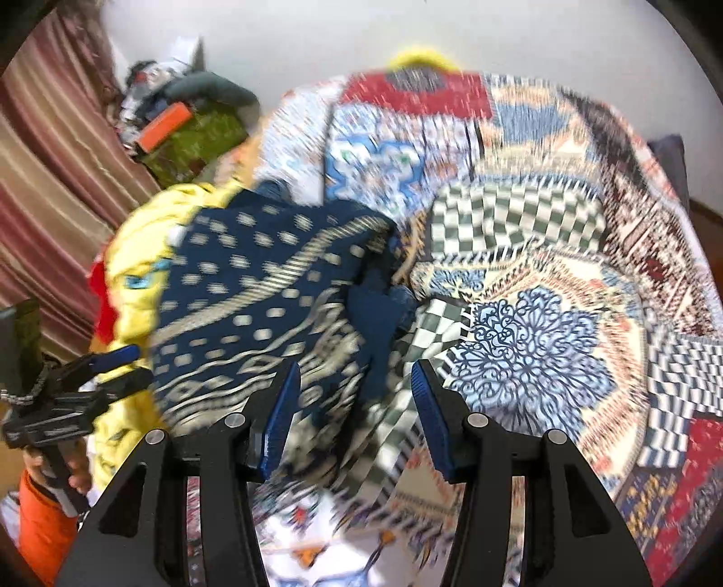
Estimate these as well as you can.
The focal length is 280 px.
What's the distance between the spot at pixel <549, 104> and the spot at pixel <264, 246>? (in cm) 47.3 cm
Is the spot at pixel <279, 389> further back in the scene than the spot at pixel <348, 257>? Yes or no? no
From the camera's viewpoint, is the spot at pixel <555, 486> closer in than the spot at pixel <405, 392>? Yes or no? yes
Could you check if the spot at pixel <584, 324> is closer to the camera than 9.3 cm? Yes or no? no
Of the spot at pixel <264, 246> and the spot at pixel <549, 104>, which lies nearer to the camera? the spot at pixel <264, 246>
